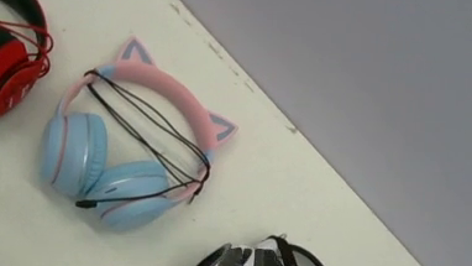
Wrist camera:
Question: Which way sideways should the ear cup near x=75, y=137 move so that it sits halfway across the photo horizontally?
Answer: Right.

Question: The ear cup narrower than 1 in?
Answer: No.

